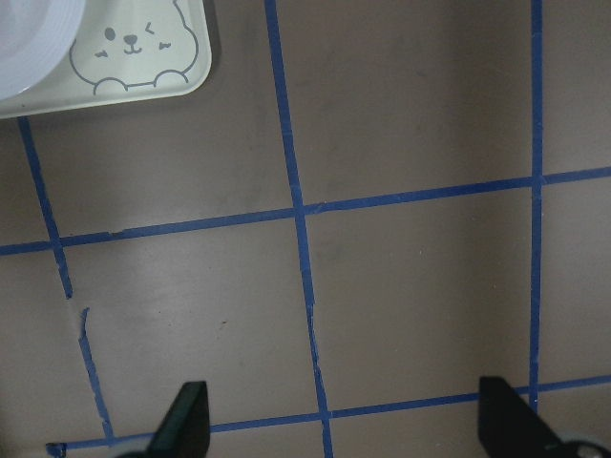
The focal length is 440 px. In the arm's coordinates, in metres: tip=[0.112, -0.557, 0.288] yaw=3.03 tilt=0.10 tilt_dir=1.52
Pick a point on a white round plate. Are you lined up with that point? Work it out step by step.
White round plate: pixel (39, 29)
Spot straight below the gripper: (318, 231)
Error right in the image ≈ -0.238 m
Error up in the image ≈ 0.188 m
Image right, in the arm's axes = (cos(yaw), sin(yaw)) = (cos(3.03), sin(3.03)) = (-0.994, 0.111)
Image up, in the arm's axes = (-sin(yaw), cos(yaw)) = (-0.111, -0.994)
Move = error right × image right + error up × image up = -0.238 × (-0.994, 0.111) + 0.188 × (-0.111, -0.994) = (0.216, -0.213) m
Goal = tip + move = (0.112, -0.557) + (0.216, -0.213) = (0.328, -0.770) m
Length of the move = √(0.216² + (-0.213)²) = 0.303 m
Lined up (within 0.02 m)? 0.303 ≥ 0.02, so no
